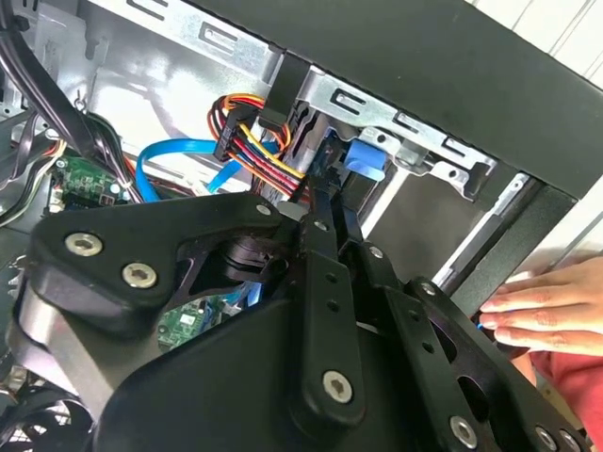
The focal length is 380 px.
[request] How much distance separates the camera from pixel column 23, row 189? [mm]
[reply] 304 mm
[request] What's the depth of pixel column 273, row 101 in this frame? [mm]
[reply] 128 mm
[request] Estimate the distance from the camera to pixel column 443, row 49. [mm]
[reply] 119 mm
